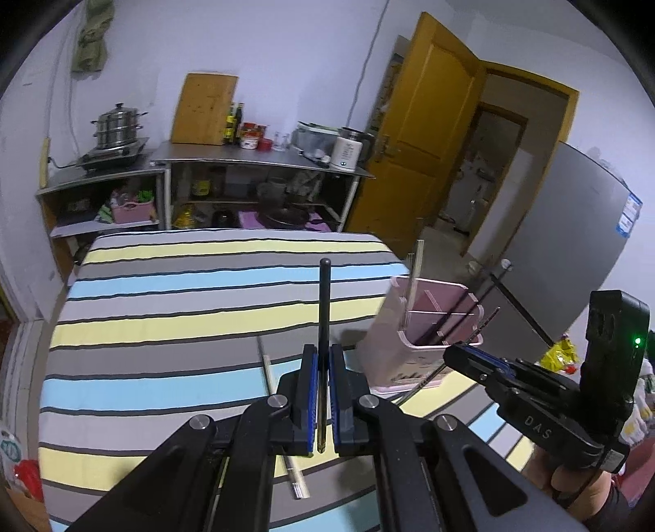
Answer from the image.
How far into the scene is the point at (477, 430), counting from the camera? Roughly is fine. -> Approximately 0.3 m.
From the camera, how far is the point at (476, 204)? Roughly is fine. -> Approximately 3.4 m.
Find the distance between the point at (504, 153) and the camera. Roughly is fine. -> Approximately 2.4 m.
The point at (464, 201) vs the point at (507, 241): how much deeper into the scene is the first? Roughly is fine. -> Approximately 1.1 m.
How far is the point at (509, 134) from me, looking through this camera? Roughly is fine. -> Approximately 2.1 m.
